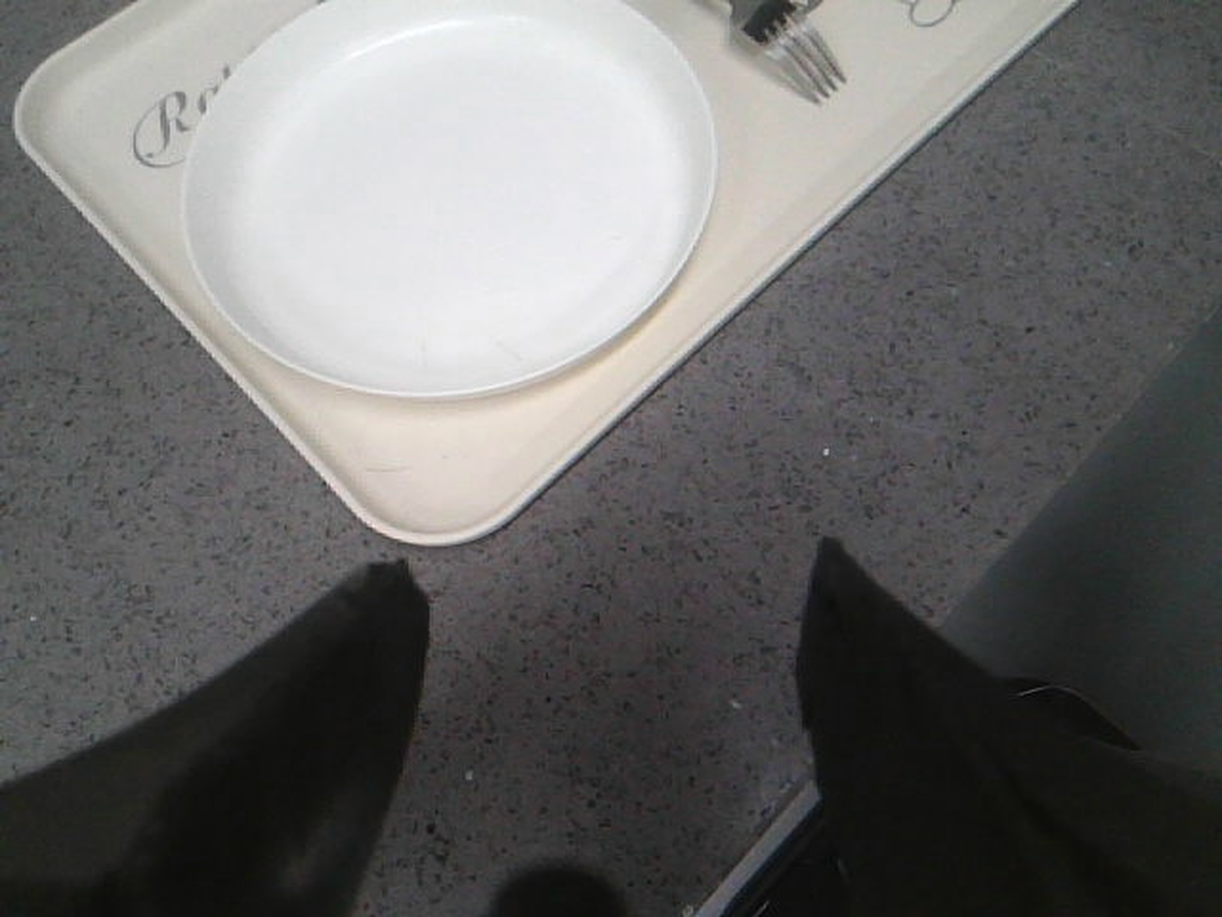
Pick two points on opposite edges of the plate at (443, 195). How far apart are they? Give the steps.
Actual size ≈ 18.2 cm
Edges: (184, 198), (711, 198)
Apparent size = 711 − 184 = 527 px
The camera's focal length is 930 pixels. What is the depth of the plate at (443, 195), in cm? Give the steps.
Distance = focal length × actual size ÷ apparent size = 930 × 18.2 ÷ 527 = 32.1 cm
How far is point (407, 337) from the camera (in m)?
0.315
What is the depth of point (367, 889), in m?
0.248
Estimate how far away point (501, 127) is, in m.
0.352
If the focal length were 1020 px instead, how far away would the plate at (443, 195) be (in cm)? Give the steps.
Distance = focal length × actual size ÷ apparent size = 1020 × 18.2 ÷ 527 = 35.2 cm
